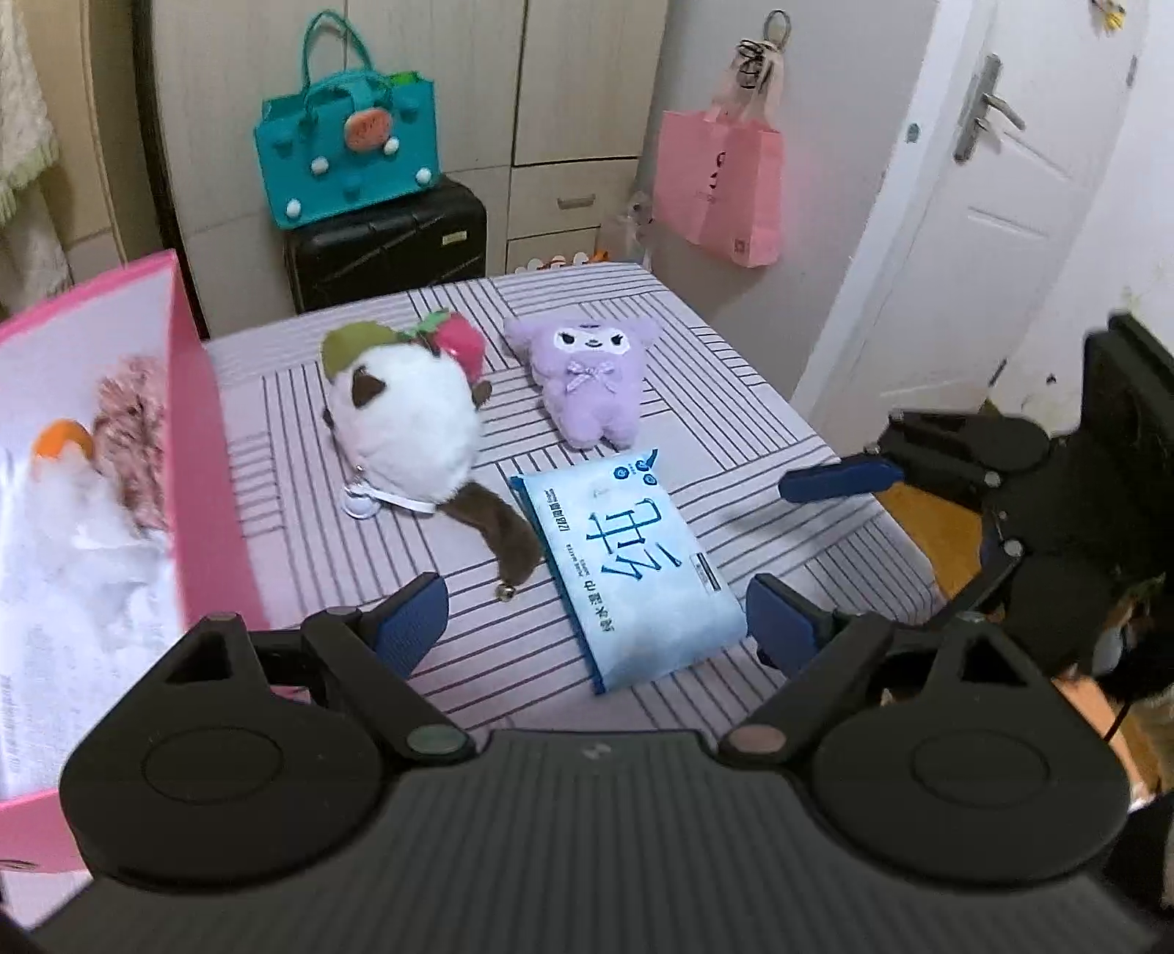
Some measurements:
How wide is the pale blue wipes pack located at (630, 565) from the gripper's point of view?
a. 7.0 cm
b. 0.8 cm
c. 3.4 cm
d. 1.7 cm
a.
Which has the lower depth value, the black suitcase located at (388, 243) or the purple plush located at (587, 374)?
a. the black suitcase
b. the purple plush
b.
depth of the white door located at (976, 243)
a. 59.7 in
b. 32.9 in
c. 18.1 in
b.
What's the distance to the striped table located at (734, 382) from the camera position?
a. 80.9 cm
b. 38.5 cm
b.
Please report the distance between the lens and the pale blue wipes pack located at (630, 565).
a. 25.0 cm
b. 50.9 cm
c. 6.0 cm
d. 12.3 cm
a.
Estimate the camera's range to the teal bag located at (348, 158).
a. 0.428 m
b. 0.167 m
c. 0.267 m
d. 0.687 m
d.
